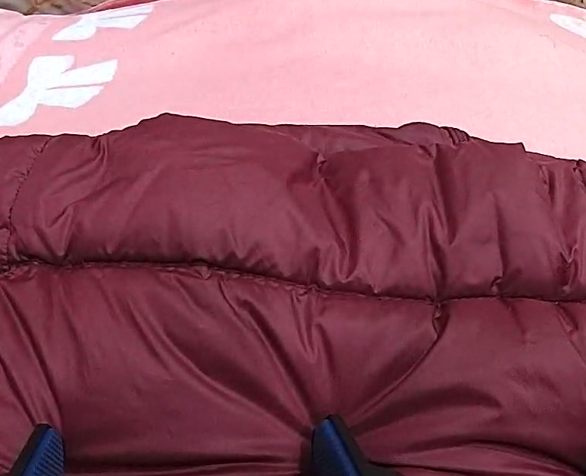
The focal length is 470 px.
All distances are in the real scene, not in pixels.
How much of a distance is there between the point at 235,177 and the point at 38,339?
0.240ft

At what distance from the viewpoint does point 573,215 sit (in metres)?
0.134

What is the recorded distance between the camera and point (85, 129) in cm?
28.8

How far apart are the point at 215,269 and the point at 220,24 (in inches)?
13.87

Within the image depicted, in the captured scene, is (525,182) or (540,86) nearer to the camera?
(525,182)

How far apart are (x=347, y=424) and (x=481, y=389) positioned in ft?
0.116

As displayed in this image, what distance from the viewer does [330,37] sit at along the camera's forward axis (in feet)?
1.239

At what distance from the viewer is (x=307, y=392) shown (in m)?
0.114

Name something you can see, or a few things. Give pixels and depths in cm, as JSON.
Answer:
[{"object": "maroon puffer jacket", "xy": [264, 276], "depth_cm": 12.7}, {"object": "pink blanket", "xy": [264, 54], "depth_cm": 36.2}]

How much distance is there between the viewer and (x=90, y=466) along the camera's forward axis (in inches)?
4.05

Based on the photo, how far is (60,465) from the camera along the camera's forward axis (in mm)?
94

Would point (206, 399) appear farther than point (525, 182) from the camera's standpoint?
No

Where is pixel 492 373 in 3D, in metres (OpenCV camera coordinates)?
(0.052, 0.031, 0.109)

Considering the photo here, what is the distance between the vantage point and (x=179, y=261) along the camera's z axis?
128mm

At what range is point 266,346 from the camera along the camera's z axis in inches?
4.58

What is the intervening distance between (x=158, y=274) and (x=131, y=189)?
0.097ft

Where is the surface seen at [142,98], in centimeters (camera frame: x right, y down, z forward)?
(-10.3, -10.3, 32.0)

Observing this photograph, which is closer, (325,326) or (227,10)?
(325,326)
